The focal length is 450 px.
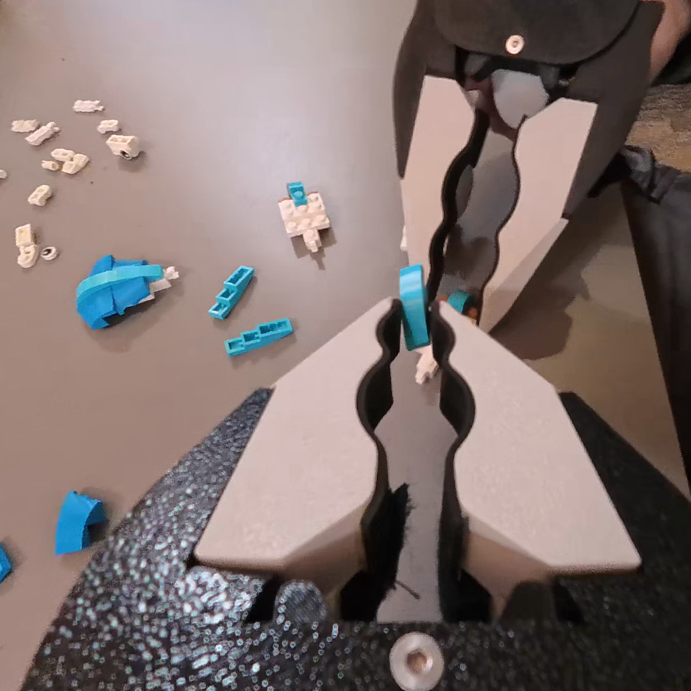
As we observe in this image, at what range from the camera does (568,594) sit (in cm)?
5.6

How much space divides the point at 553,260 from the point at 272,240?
15.7 centimetres

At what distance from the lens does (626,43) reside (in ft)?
0.467

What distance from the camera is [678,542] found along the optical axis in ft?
0.194

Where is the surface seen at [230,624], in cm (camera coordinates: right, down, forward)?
(-1.4, 3.5, 5.9)

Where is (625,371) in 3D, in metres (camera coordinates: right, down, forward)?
(0.125, 0.012, 0.184)

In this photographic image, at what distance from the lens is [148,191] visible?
31.1 centimetres

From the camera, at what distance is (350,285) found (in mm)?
240

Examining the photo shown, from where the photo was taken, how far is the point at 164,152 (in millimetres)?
331

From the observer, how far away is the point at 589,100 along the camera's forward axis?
0.499 feet

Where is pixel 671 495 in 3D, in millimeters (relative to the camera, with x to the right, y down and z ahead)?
(53, 25, 66)

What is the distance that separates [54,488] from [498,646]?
22.0 centimetres

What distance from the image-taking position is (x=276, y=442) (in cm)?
8.5
